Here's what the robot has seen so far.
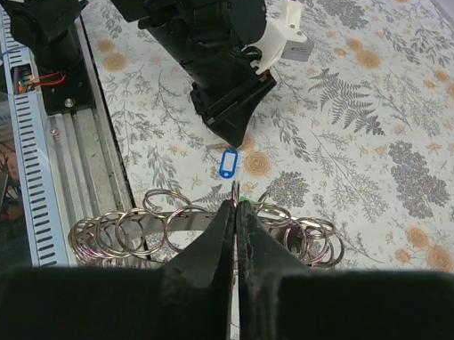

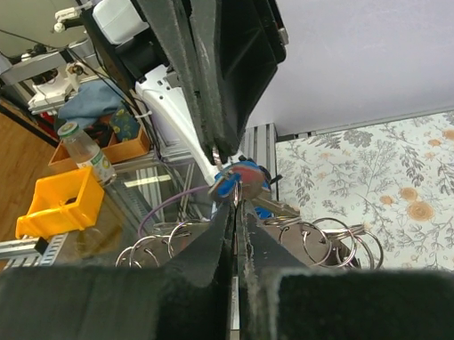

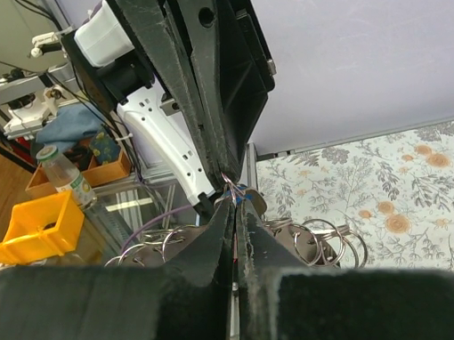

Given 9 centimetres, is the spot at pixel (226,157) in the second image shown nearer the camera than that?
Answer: no
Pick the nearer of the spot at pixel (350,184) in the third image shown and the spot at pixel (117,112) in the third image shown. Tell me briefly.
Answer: The spot at pixel (117,112) in the third image shown is closest.
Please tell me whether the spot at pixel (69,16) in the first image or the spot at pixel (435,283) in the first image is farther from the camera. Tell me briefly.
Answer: The spot at pixel (69,16) in the first image is the farther one.
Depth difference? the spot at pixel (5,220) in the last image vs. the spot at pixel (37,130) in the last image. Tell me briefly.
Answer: Roughly 73.9 centimetres farther from the camera.
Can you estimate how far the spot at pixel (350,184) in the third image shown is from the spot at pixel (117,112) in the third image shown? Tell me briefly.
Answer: 44.8 centimetres or so.
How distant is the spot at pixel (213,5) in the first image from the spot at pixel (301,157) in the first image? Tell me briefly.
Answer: Roughly 28.9 centimetres in a straight line.
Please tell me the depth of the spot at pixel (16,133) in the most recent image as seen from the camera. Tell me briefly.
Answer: The spot at pixel (16,133) in the most recent image sits about 129.2 centimetres away.
